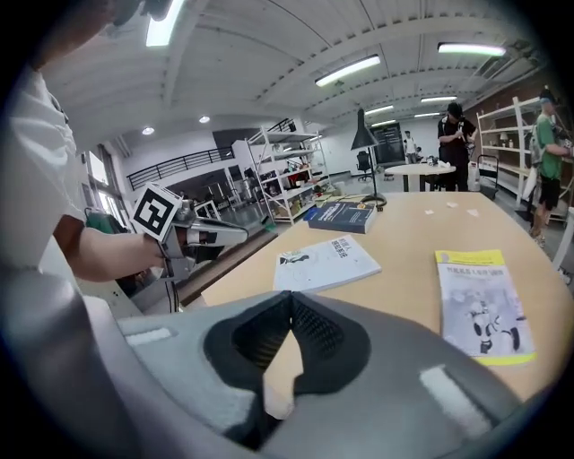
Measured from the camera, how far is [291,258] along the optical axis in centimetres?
42.5

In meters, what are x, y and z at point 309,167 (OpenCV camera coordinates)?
(0.484, -1.403, 3.125)

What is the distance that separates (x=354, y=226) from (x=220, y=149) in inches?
347.02

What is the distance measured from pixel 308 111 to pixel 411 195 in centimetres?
473.3

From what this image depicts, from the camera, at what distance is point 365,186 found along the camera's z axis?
422.5 centimetres

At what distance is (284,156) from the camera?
277.9 cm

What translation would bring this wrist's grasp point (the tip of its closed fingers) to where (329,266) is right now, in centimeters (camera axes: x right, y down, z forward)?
(11.0, 5.5, 23.0)

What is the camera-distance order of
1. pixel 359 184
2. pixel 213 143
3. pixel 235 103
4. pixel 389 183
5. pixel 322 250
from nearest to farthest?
pixel 322 250, pixel 235 103, pixel 389 183, pixel 359 184, pixel 213 143

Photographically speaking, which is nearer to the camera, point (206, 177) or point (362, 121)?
point (362, 121)

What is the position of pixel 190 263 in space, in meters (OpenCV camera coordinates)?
(-0.176, 0.068, 0.205)

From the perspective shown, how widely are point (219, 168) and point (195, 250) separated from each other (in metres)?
8.625

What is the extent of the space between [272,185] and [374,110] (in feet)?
15.005

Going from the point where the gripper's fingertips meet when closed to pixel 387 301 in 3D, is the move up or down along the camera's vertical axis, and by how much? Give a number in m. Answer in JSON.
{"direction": "down", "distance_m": 0.092}

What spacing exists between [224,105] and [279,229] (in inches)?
107.19

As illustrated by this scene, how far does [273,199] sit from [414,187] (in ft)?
12.022

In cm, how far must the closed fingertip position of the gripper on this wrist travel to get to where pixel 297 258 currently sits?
31.3

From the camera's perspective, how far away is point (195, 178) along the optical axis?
636.1 cm

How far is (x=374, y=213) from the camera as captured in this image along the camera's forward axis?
20.03 inches

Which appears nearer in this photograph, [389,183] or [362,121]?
[362,121]

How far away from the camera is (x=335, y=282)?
11.11 inches

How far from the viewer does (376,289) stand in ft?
0.784

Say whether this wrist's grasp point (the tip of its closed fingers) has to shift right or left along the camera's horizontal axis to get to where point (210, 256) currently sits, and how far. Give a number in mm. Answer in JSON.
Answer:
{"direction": "left", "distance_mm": 154}

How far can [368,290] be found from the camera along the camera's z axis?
242mm

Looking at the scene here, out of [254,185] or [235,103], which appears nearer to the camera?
[235,103]

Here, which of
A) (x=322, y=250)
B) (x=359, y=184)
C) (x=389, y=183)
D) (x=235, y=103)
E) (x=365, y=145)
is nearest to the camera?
(x=322, y=250)

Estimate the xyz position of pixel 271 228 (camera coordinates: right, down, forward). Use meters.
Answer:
(-0.388, 0.065, 2.817)

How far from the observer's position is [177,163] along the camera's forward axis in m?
5.452
